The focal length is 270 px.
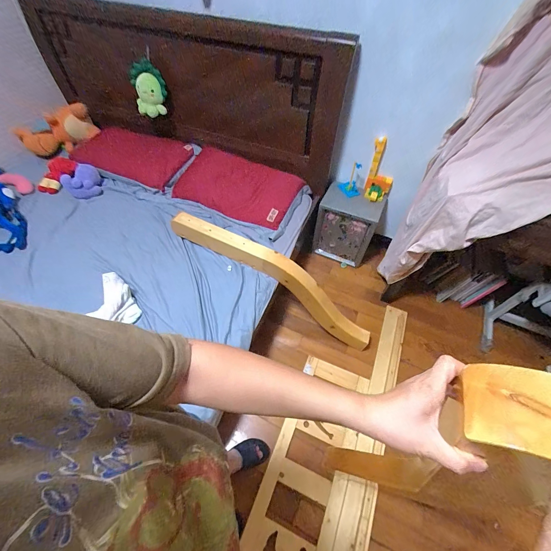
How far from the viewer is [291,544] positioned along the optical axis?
939 millimetres

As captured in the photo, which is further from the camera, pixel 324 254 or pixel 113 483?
pixel 324 254

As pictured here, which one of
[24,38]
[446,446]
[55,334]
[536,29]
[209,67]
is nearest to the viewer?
[55,334]

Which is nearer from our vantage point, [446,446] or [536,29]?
[446,446]

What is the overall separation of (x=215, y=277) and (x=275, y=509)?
92.4cm

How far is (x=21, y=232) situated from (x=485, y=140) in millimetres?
1997

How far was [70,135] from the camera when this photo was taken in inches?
62.79

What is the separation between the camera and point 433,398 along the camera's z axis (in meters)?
0.28

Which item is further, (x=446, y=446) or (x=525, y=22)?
(x=525, y=22)

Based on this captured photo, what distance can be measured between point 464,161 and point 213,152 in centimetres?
114.9

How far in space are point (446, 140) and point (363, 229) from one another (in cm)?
50.6

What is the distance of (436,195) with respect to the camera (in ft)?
3.50

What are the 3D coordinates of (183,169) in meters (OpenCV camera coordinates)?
(-0.487, -0.561, 1.439)

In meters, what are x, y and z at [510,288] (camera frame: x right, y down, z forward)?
(1.151, 0.062, 1.330)

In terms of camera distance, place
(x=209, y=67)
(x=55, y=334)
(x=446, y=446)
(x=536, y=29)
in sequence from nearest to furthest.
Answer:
(x=55, y=334)
(x=446, y=446)
(x=536, y=29)
(x=209, y=67)

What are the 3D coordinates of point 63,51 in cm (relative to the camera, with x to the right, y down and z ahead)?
(-115.4, -122.2, 148.2)

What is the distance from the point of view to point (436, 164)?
1.17 metres

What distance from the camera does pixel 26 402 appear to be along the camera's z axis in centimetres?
18.8

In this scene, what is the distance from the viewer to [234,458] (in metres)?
1.08

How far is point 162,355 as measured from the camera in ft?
0.92

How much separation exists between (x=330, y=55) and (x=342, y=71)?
102mm

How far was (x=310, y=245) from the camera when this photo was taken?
163.3cm

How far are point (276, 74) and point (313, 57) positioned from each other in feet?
0.59
